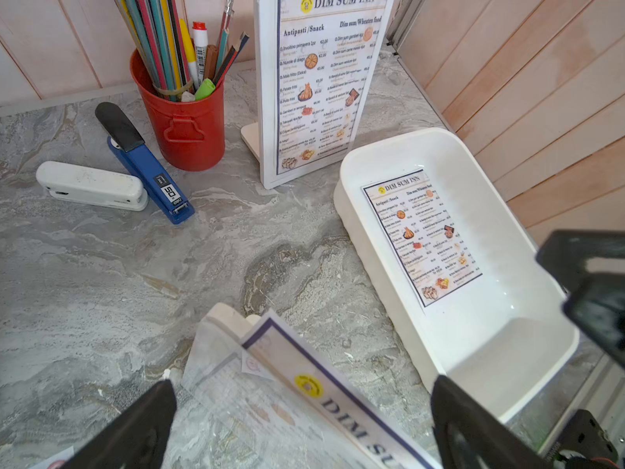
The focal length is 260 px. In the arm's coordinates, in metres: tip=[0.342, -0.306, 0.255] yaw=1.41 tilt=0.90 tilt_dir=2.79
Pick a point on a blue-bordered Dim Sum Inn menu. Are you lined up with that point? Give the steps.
Blue-bordered Dim Sum Inn menu: pixel (322, 396)
Where the gripper would land if it went straight down: (291, 384)
Offset right in the picture ≈ 0.013 m
Offset up in the picture ≈ -0.005 m
Picture right, in the arm's axes = (cos(yaw), sin(yaw)) = (cos(1.41), sin(1.41)) = (0.160, 0.987)
Picture up, in the arm's axes = (-sin(yaw), cos(yaw)) = (-0.987, 0.160)
Move = offset right × picture right + offset up × picture up = 0.013 × (0.160, 0.987) + (-0.005) × (-0.987, 0.160) = (0.007, 0.012) m
Goal = tip + move = (0.342, -0.306) + (0.007, 0.012) = (0.349, -0.294) m
Length of the move = √(0.007² + 0.012²) = 0.014 m
Lined up (within 0.02 m)? 0.014 < 0.02, so yes
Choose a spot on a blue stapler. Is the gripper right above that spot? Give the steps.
Blue stapler: pixel (149, 165)
Where the gripper would land if it went straight down: (291, 384)
Offset right in the picture ≈ -0.140 m
Offset up in the picture ≈ 0.205 m
Picture right, in the arm's axes = (cos(yaw), sin(yaw)) = (cos(1.41), sin(1.41)) = (0.160, 0.987)
Picture up, in the arm's axes = (-sin(yaw), cos(yaw)) = (-0.987, 0.160)
Move = offset right × picture right + offset up × picture up = -0.140 × (0.160, 0.987) + 0.205 × (-0.987, 0.160) = (-0.225, -0.105) m
Goal = tip + move = (0.342, -0.306) + (-0.225, -0.105) = (0.117, -0.411) m
Length of the move = √((-0.225)² + (-0.105)²) = 0.248 m
Lined up (within 0.02 m)? 0.248 ≥ 0.02, so no
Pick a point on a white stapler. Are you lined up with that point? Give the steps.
White stapler: pixel (91, 185)
Where the gripper would land if it went straight down: (291, 384)
Offset right in the picture ≈ -0.195 m
Offset up in the picture ≈ 0.177 m
Picture right, in the arm's axes = (cos(yaw), sin(yaw)) = (cos(1.41), sin(1.41)) = (0.160, 0.987)
Picture up, in the arm's axes = (-sin(yaw), cos(yaw)) = (-0.987, 0.160)
Move = offset right × picture right + offset up × picture up = -0.195 × (0.160, 0.987) + 0.177 × (-0.987, 0.160) = (-0.206, -0.164) m
Goal = tip + move = (0.342, -0.306) + (-0.206, -0.164) = (0.136, -0.470) m
Length of the move = √((-0.206)² + (-0.164)²) = 0.263 m
Lined up (within 0.02 m)? 0.263 ≥ 0.02, so no
